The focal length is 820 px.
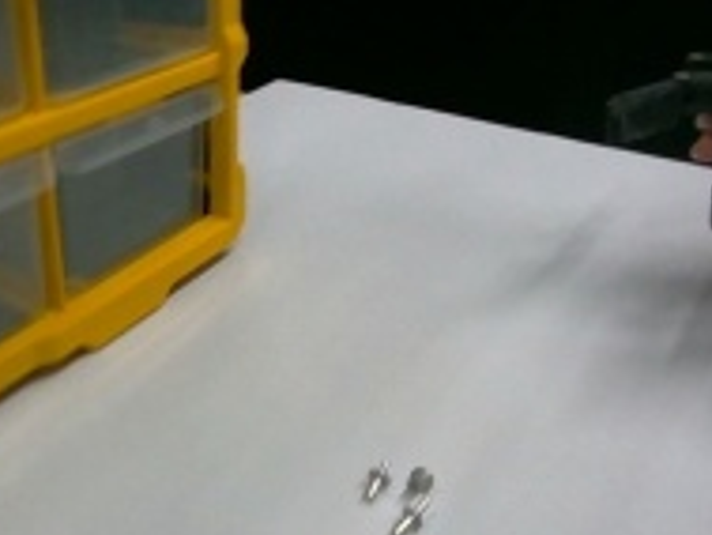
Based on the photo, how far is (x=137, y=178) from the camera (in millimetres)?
392

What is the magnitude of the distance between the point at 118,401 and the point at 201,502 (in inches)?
2.75

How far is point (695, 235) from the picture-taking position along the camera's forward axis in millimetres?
541

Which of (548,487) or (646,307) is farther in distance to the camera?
(646,307)

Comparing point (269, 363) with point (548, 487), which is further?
point (269, 363)

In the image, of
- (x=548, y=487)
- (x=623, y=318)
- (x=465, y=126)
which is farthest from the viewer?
(x=465, y=126)

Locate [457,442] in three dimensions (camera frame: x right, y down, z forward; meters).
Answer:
(0.041, 0.072, 0.352)

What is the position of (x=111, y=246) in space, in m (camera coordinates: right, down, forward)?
(-0.120, -0.010, 0.389)

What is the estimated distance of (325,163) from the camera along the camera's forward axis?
598mm

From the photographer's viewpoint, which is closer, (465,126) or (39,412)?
(39,412)

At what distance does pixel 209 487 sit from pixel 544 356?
181 millimetres

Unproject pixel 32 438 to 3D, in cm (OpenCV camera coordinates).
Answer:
(-13.2, 7.0, 32.6)

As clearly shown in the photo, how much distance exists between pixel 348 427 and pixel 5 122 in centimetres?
18.9

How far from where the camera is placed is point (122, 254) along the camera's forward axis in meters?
0.399

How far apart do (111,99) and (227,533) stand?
0.622 ft

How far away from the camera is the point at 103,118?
1.145 feet

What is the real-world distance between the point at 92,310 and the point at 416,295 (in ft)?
0.570

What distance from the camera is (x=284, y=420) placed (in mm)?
352

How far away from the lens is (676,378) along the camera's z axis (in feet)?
1.325

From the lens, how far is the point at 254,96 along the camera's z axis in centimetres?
73.1

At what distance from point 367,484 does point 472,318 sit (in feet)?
0.446

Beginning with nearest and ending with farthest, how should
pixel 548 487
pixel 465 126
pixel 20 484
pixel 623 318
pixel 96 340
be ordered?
pixel 20 484 < pixel 548 487 < pixel 96 340 < pixel 623 318 < pixel 465 126

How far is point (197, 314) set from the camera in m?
0.415
